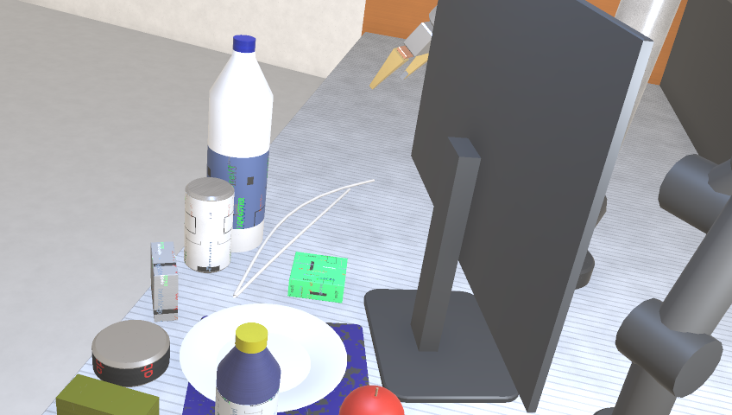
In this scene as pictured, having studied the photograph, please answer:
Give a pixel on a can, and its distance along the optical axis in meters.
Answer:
[208,224], 0.984 meters

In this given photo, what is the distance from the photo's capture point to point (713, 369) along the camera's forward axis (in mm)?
735

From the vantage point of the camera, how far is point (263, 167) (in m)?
1.04

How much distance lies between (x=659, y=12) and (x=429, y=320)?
48.5cm

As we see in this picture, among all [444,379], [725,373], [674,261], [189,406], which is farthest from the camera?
[674,261]

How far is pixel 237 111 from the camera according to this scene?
3.207 ft

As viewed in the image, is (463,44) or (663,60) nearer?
(463,44)

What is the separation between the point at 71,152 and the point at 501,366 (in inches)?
85.10

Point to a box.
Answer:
[318,277]

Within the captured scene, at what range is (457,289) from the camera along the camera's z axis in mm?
1074

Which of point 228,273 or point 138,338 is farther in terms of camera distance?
point 228,273

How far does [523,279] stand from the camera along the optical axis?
67.0cm

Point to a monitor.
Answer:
[506,193]

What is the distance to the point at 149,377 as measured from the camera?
2.668 feet

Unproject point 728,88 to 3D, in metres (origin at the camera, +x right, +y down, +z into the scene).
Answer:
(0.800, -0.262, 1.604)

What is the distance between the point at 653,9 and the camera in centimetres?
92.0

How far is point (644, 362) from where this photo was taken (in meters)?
0.73

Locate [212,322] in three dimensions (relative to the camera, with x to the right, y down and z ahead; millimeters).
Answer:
(-190, 142, 904)

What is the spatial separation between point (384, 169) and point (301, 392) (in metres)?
0.66

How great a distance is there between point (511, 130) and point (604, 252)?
598mm
